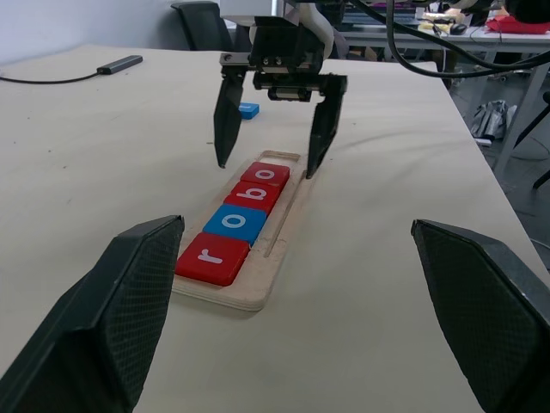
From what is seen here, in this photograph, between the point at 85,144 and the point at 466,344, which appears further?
the point at 85,144

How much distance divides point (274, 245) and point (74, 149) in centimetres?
26.9

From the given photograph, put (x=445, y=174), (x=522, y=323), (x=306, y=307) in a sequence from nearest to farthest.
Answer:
(x=522, y=323)
(x=306, y=307)
(x=445, y=174)

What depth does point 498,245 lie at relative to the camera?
0.07 meters

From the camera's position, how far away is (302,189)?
27.7 cm

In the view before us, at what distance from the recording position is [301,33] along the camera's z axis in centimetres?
22.7

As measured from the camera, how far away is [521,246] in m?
0.23

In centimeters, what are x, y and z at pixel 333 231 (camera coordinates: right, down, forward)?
(4.2, 1.8, 24.8)

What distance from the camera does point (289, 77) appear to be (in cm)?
25.8

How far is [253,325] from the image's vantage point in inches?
7.07

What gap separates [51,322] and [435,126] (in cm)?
45.1

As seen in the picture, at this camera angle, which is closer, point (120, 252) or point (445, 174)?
point (120, 252)

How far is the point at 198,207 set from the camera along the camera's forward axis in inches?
10.57

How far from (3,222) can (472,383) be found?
310 millimetres

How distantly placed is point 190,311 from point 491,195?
26.2 cm

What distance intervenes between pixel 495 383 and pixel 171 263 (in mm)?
79

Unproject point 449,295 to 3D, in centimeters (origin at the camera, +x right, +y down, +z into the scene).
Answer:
(4.2, 2.1, 8.2)

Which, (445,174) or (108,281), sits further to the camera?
(445,174)

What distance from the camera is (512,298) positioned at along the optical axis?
0.06m

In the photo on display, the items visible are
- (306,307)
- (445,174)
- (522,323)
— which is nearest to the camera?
(522,323)

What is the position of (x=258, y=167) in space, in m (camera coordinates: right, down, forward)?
(-0.015, -0.035, 0.294)

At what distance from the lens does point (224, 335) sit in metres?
0.17

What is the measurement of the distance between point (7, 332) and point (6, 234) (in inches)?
3.69
